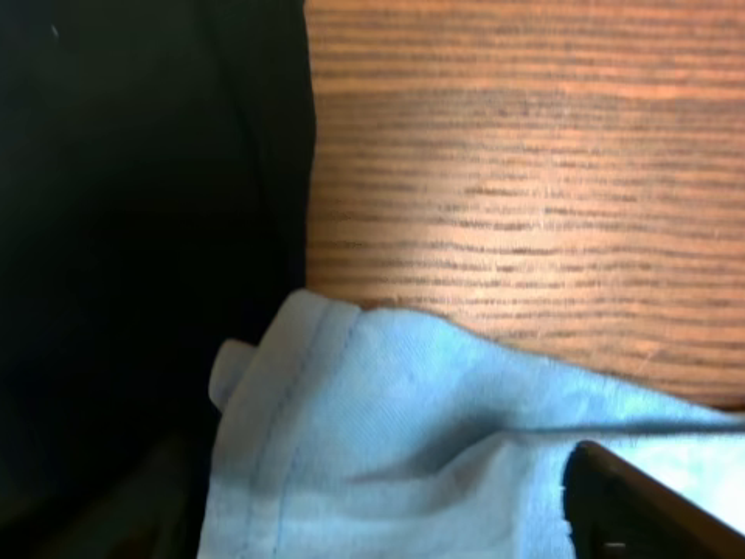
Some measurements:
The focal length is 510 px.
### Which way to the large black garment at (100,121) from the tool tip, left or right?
left

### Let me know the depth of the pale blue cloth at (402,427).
4.4 inches

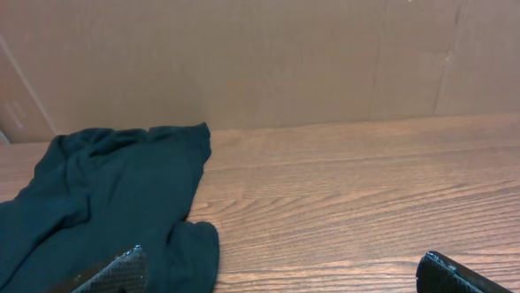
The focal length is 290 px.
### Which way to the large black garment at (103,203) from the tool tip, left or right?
left

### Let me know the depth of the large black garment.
14.4 inches

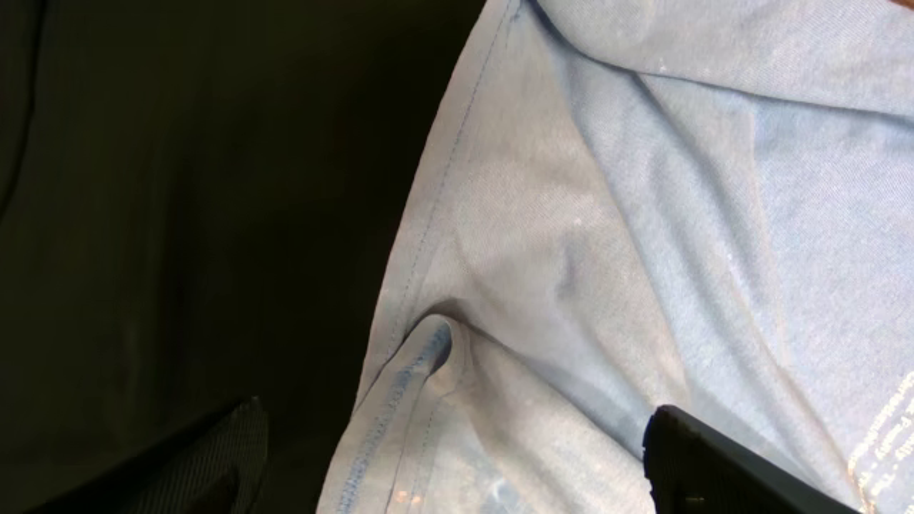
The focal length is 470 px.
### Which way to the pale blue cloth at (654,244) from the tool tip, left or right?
right

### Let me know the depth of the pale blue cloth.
7.6 inches

